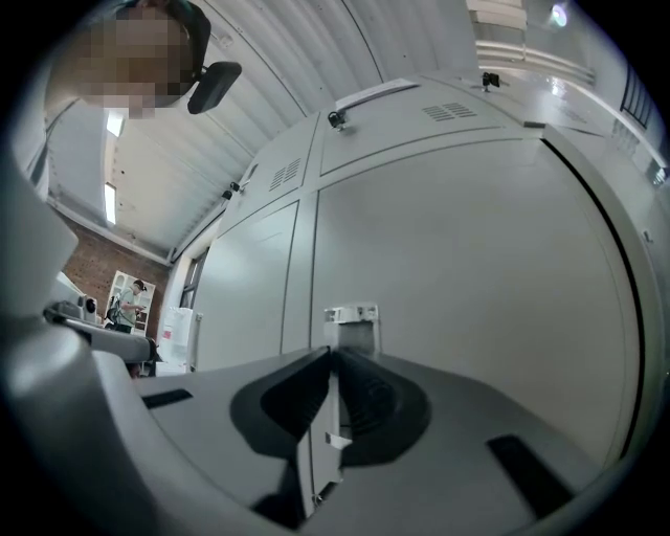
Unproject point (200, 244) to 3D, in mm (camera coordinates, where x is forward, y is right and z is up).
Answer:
(2351, -2494, 429)

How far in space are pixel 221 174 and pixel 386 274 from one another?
92.85 inches

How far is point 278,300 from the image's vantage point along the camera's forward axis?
0.489 feet

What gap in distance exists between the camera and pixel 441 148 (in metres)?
0.13

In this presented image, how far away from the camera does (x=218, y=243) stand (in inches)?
11.98

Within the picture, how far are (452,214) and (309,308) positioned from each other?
0.451ft

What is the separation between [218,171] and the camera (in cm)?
148.9

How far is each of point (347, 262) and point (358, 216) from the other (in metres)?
0.05

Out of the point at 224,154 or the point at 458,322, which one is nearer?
the point at 458,322

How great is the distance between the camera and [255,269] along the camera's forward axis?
0.617 feet

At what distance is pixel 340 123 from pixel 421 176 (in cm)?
19.4

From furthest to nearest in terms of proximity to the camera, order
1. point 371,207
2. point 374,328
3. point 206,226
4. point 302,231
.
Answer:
point 206,226
point 302,231
point 371,207
point 374,328

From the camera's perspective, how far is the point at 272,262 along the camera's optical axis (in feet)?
0.58

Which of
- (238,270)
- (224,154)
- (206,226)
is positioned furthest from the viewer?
(206,226)

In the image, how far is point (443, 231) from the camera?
0.10 m

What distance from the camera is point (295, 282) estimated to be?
0.15m

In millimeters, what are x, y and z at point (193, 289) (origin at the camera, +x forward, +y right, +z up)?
(2346, -2689, -406)

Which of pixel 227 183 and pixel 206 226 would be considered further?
pixel 206 226

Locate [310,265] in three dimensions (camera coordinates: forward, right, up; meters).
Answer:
(0.147, -0.025, 0.002)

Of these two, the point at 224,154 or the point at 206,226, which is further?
the point at 206,226

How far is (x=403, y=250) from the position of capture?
11.0 centimetres

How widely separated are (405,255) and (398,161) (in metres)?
0.11

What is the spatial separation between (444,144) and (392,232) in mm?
129
